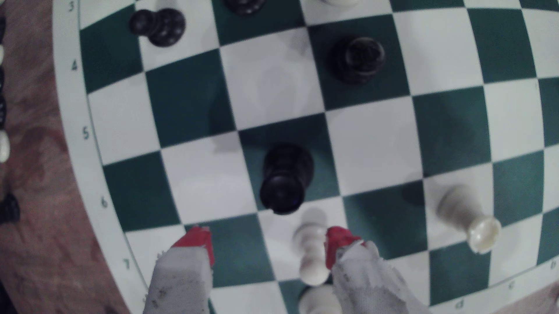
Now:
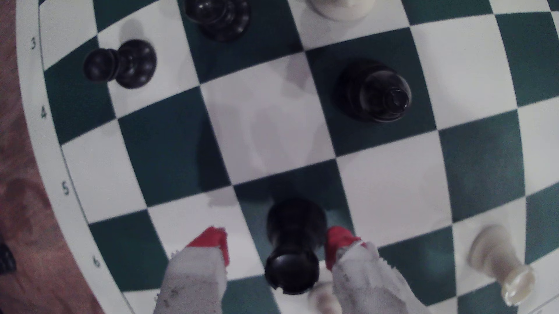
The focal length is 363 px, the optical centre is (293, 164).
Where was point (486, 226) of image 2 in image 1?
[454, 185]
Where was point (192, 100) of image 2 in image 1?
[212, 59]
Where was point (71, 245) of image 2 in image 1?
[82, 188]
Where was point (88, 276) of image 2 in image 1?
[94, 218]
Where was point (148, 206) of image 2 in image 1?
[161, 147]
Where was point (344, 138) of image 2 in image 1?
[333, 97]
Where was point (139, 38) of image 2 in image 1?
[173, 8]
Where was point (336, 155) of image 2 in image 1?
[325, 110]
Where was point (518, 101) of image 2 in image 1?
[484, 79]
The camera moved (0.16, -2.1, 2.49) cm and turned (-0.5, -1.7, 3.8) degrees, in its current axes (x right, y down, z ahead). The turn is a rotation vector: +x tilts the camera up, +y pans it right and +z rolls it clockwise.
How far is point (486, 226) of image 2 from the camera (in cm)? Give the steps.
In image 1: (454, 185)
Lens distortion: too large to triangulate
Depth ≈ 12.0 cm
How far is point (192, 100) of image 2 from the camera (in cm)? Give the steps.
In image 1: (212, 59)
Lens distortion: too large to triangulate
Depth ≈ 11.7 cm
